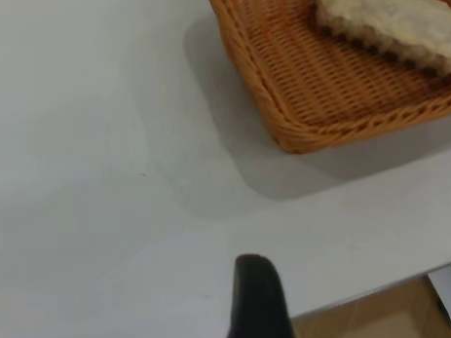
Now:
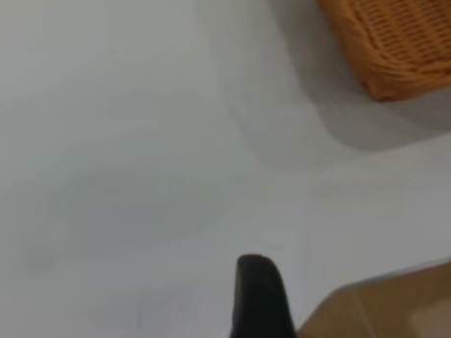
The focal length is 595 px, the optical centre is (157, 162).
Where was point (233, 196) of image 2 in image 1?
[160, 247]
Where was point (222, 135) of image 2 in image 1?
[150, 189]
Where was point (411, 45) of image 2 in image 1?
[317, 102]
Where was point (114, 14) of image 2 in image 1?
[45, 73]
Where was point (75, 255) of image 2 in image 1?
[9, 312]
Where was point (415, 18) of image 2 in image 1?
[320, 77]
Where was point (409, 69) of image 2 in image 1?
[310, 131]
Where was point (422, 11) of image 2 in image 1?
[326, 70]
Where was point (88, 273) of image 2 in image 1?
[22, 329]
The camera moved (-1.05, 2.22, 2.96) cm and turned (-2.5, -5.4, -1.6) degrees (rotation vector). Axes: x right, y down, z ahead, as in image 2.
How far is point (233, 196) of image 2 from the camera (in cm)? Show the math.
Match in image 1: (160, 247)
Lens distortion: small
With the camera's turn undone = (160, 247) rotated by (2.5, 5.4, 1.6) degrees = (214, 222)
Shift in y = 222 − 196 = 26 px
Pixels from centre = 222 − 162 = 60 px
Depth = (focal length × move down − pixels from centre × move ahead) / shift = (595 × 2.22 − 60 × 2.96) / 26 = (1320.9 − 177.6) / 26 = 1143.3 / 26 = 44.0 cm
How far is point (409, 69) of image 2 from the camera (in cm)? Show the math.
Match in image 1: (310, 131)
Lens distortion: small
With the camera's turn undone = (310, 131) rotated by (2.5, 5.4, 1.6) degrees = (373, 109)
Shift in y = 109 − 69 = 40 px
Pixels from centre = 109 − 162 = -53 px
Depth = (focal length × move down − pixels from centre × move ahead) / shift = (595 × 2.22 − (-53) × 2.96) / 40 = (1320.9 − (-156.88)) / 40 = 1477.78 / 40 = 36.9 cm
